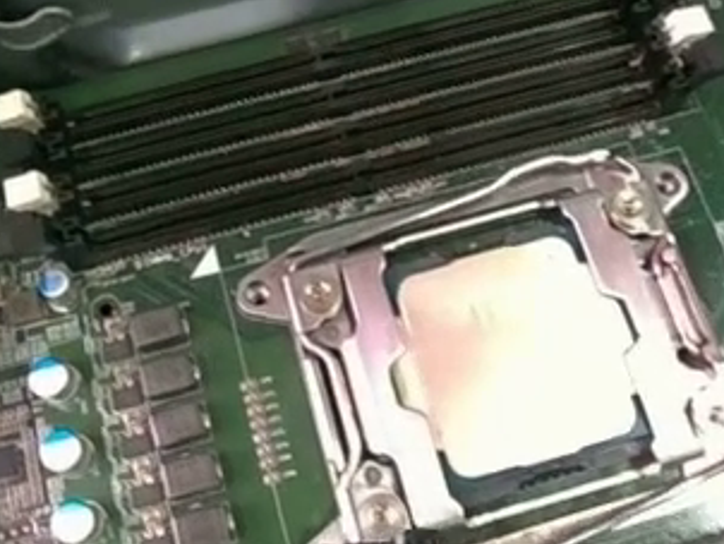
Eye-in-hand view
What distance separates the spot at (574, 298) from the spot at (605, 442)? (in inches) around 1.1 in
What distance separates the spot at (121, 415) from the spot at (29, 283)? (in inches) around 1.4 in
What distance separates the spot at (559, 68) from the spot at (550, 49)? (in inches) around 0.2 in
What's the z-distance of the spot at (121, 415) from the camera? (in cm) around 19.6 cm
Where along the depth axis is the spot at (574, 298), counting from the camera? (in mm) around 197 mm
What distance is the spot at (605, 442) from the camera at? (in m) around 0.191 m
